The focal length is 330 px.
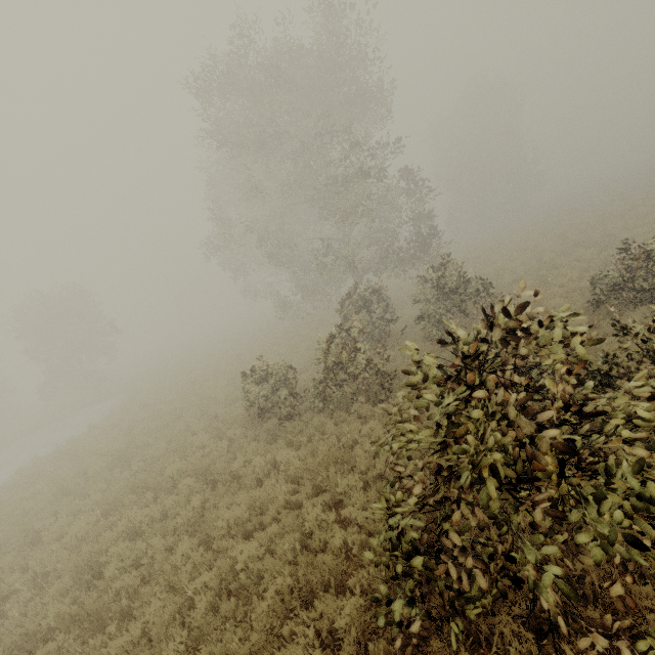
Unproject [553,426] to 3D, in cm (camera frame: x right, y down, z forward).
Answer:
(188, 82, 273)

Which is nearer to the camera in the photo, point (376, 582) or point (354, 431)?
point (376, 582)

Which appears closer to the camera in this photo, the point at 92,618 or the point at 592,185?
the point at 92,618

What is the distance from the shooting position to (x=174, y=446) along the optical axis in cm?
1205

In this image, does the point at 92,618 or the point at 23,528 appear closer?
the point at 92,618

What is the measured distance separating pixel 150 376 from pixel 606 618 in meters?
34.6

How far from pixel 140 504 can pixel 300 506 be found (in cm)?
522

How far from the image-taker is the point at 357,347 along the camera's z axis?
10398 millimetres

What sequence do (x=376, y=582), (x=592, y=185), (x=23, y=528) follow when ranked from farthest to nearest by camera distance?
(x=592, y=185)
(x=23, y=528)
(x=376, y=582)

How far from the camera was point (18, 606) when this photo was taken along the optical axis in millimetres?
6832

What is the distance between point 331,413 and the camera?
1052cm

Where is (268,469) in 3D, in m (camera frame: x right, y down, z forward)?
(-1.57, 3.79, 8.75)

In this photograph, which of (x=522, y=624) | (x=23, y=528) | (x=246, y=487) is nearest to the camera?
(x=522, y=624)

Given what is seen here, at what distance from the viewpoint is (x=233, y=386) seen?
16938 mm

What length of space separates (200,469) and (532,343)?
9.08 m

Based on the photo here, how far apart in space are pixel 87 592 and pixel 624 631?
9.36 meters

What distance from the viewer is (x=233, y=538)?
7.02 metres

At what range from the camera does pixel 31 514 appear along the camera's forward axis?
36.1 ft

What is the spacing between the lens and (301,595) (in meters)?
4.91

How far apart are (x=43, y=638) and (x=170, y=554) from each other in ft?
8.11

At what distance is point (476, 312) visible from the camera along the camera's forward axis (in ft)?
40.4
